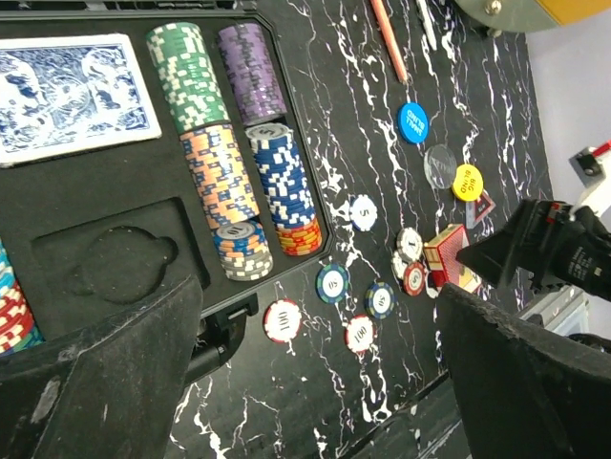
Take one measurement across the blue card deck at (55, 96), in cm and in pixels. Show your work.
Real span ≈ 6.7 cm
Edges: (44, 37), (66, 153)
Span in pixels = √((66 − 44)² + (153 − 37)²) = 118 px
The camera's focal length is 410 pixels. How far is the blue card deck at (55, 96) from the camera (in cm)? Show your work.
Depth = focal length × real span ÷ span in pixels = 410 × 6.7 ÷ 118 = 23.3 cm
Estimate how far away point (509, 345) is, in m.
0.090
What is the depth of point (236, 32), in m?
0.296
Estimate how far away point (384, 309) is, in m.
0.461
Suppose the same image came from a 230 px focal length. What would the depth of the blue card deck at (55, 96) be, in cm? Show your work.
Depth = focal length × real span ÷ span in pixels = 230 × 6.7 ÷ 118 = 13.1 cm
